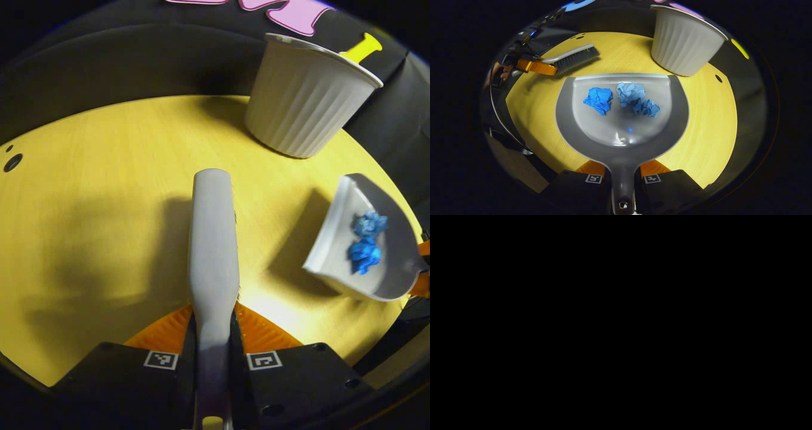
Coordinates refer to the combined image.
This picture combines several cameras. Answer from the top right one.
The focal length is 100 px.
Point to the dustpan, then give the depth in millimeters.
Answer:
[621, 140], 148 millimeters

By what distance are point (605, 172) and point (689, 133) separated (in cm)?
18.5

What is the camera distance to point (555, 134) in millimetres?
169

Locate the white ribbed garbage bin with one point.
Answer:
(683, 44)

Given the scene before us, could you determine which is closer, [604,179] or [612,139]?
[604,179]

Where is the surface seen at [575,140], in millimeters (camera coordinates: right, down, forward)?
(-68, 50, 122)

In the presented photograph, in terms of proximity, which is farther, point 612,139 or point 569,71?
point 569,71

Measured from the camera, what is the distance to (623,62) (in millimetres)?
242

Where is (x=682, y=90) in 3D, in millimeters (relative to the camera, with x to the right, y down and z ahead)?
(107, -37, 140)

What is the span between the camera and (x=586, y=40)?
342 millimetres

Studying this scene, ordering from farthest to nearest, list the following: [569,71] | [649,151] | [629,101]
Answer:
[569,71] > [629,101] > [649,151]

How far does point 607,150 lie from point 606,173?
0.166ft

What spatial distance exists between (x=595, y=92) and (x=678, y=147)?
200 millimetres

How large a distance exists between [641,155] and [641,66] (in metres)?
0.241

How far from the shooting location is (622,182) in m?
0.068

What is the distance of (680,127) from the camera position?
0.395ft

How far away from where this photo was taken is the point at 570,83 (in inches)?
6.44

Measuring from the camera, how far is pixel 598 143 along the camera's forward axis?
0.143 m

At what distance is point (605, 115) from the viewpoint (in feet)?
0.535
